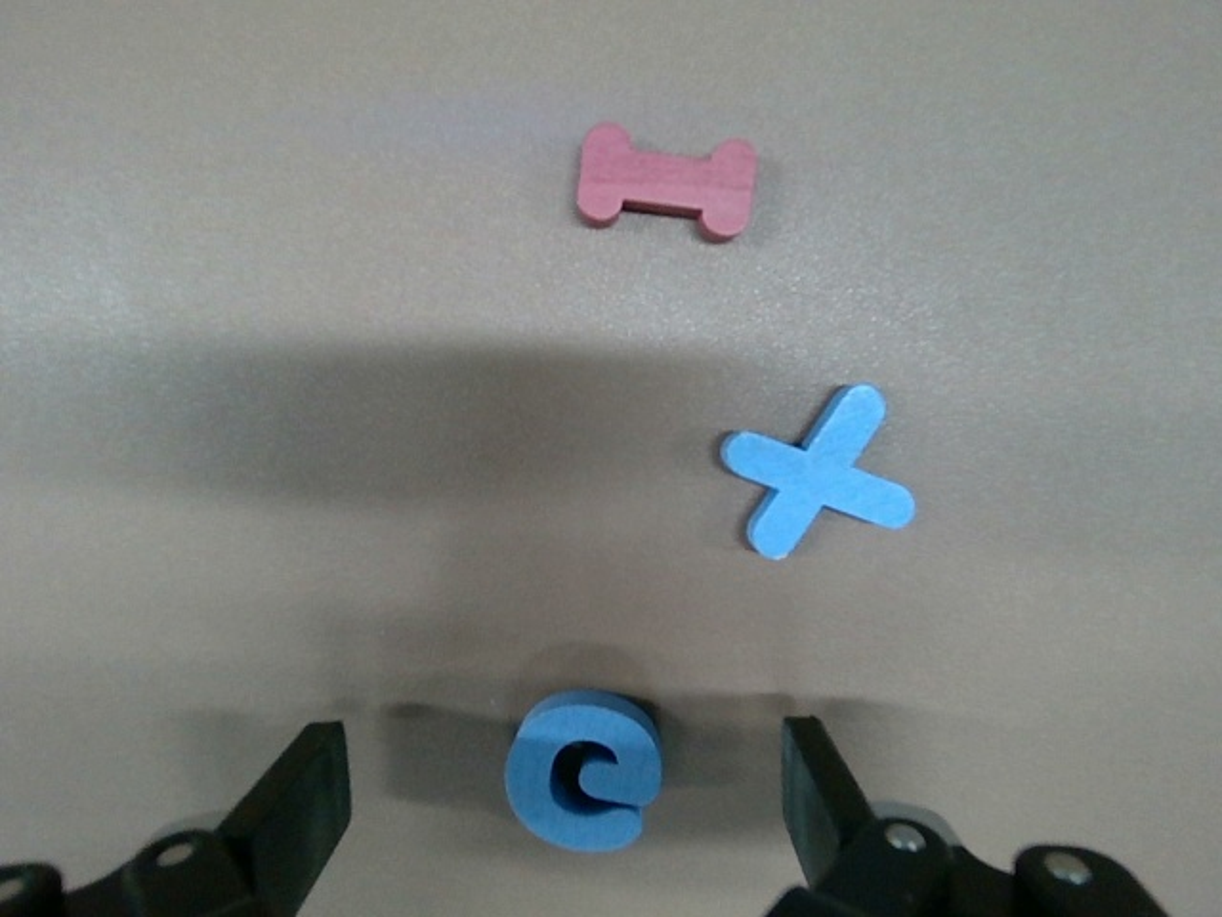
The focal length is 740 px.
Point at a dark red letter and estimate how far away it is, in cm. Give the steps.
Location: (669, 178)
Opposite edges: (579, 172), (754, 194)
Span in pixels = sqrt((754 - 579)**2 + (194 - 172)**2) = 176 px
Actual span ~ 3.2 cm
Depth = focal length * actual span / span in pixels = 740 * 3.2 / 176 = 13.5 cm
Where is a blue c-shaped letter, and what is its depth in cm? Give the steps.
Location: (587, 768)
Opposite edges: (577, 851), (590, 693)
Span in pixels = sqrt((590 - 577)**2 + (851 - 693)**2) = 159 px
Actual span ~ 3.3 cm
Depth = focal length * actual span / span in pixels = 740 * 3.3 / 159 = 15.4 cm
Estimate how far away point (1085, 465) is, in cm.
14.6
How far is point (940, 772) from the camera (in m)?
0.154
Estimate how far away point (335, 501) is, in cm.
14.8
